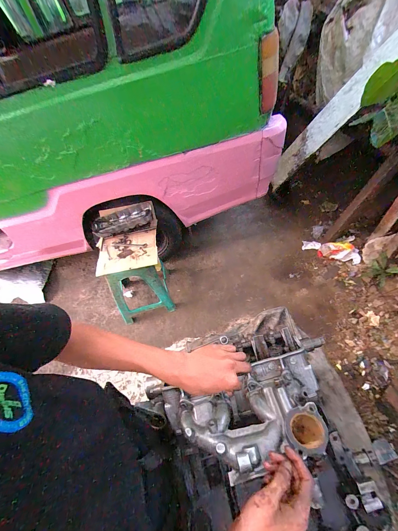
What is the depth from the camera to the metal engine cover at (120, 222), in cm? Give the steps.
Opposite edges: (91, 226), (155, 213)
Real size across the view ~ 35.4 cm
Size in pixels = sqrt((155 - 91)**2 + (226 - 213)**2) = 65 px
Focal length ~ 230 px
Depth = focal length * real size / size in pixels = 230 * 35.4 / 65 = 125.3 cm
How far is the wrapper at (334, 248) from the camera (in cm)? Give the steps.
Opposite edges: (303, 250), (354, 245)
Real size across the view ~ 34.8 cm
Size in pixels = sqrt((354 - 303)**2 + (250 - 245)**2) = 51 px
Depth = focal length * real size / size in pixels = 230 * 34.8 / 51 = 156.9 cm
